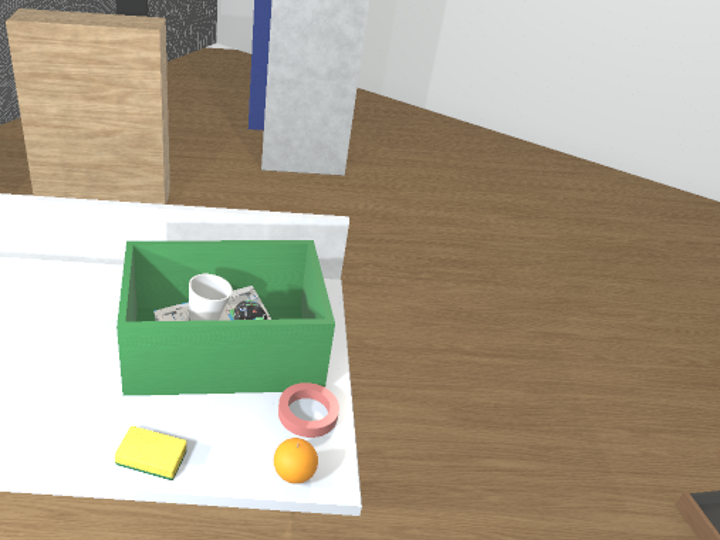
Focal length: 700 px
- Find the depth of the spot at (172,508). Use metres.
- Somewhere near 2.10 m.
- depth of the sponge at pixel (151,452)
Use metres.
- 1.13 m or so.
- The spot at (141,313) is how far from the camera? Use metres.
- About 1.43 m.
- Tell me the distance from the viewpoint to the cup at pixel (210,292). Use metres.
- Its depth is about 1.35 m.
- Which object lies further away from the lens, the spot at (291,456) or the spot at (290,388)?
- The spot at (290,388) is the more distant one.
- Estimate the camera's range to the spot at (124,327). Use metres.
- The depth is 1.15 m.
